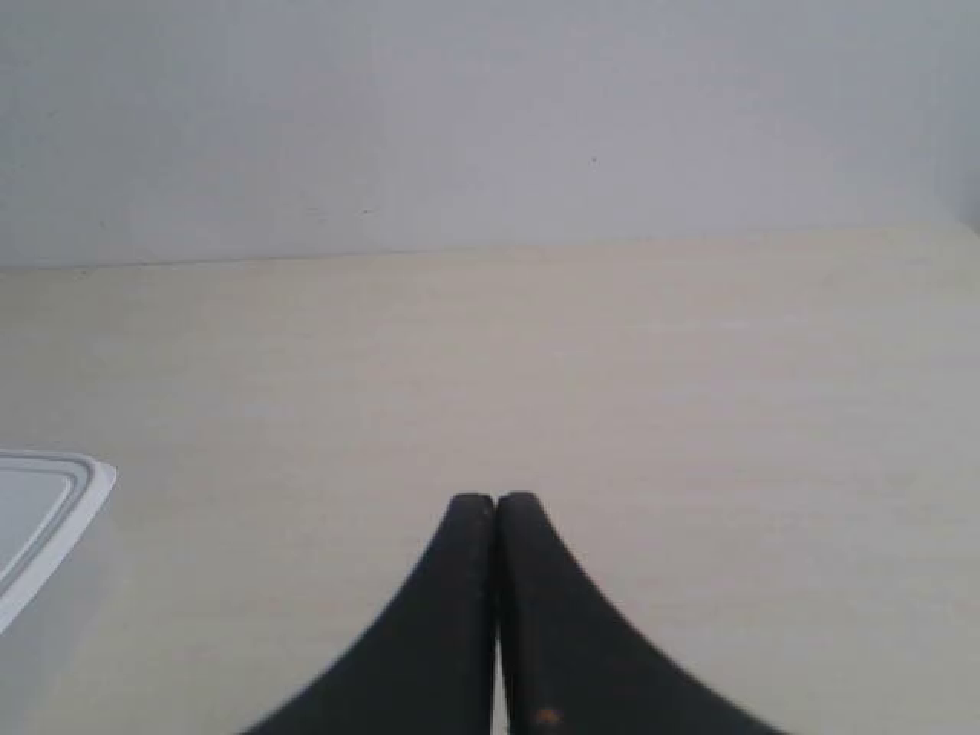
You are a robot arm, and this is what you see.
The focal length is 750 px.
How much left-right adjustment before the fingers are lined up with the white container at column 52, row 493 in inches? Roughly is fine. left by 8 in
Forward distance along the approach axis, fingertips to the white container in inches? Roughly is fine. ~8 in
